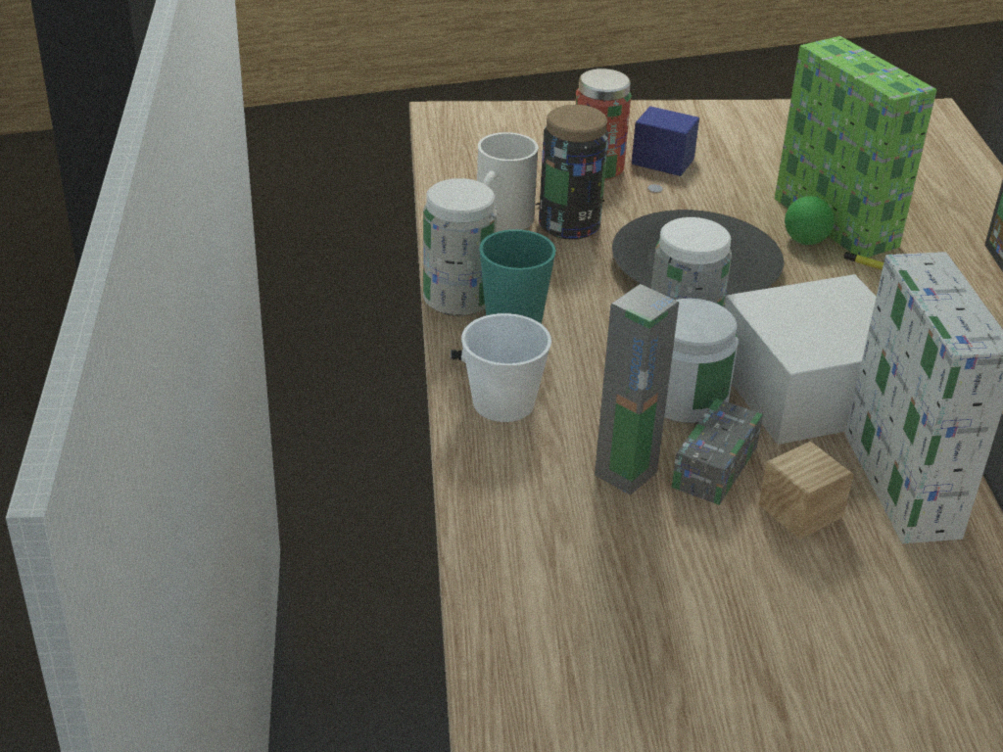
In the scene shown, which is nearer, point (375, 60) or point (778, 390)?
point (778, 390)

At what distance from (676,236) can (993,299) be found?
0.416 meters

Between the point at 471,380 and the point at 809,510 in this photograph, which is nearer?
the point at 809,510

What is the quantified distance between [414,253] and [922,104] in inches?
71.12

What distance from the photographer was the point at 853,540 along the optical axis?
1.272 m

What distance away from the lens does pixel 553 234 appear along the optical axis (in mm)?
1667

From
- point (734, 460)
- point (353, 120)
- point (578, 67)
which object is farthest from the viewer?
point (578, 67)

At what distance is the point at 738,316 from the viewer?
141.3 cm

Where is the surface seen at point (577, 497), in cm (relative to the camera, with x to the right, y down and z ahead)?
(7.0, 11.2, 130.6)

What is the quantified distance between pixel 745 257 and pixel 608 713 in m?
0.698

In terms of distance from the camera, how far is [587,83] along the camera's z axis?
172.4cm

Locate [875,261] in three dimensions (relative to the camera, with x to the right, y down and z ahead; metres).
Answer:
(0.430, -0.131, 1.638)

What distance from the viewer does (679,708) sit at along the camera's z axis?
1.111 meters

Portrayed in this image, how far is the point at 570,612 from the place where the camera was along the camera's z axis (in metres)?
1.190

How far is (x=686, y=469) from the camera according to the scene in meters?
1.300

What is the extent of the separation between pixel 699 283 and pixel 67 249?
2.145 meters

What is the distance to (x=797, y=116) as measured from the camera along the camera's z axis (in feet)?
5.516
